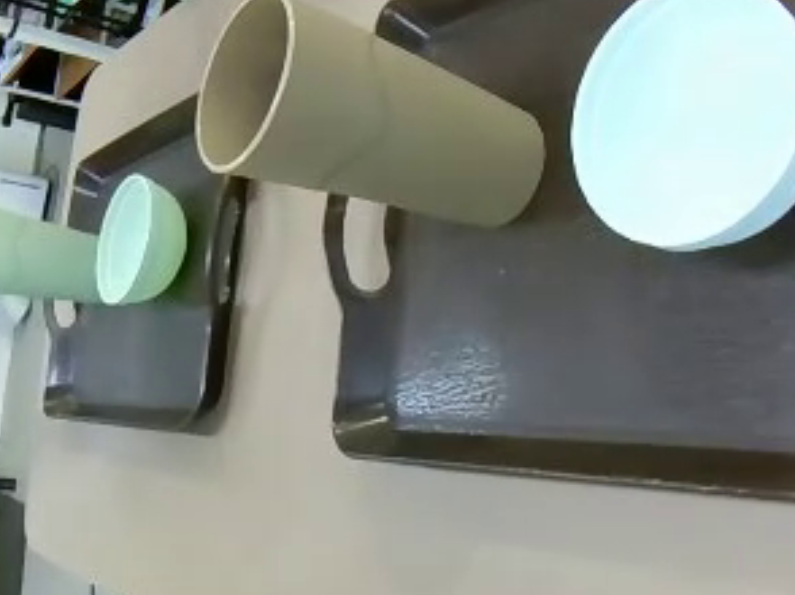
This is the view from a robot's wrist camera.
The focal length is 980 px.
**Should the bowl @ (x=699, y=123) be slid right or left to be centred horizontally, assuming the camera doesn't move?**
left

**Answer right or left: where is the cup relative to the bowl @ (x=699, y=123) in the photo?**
left

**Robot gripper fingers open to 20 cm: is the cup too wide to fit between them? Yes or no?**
no

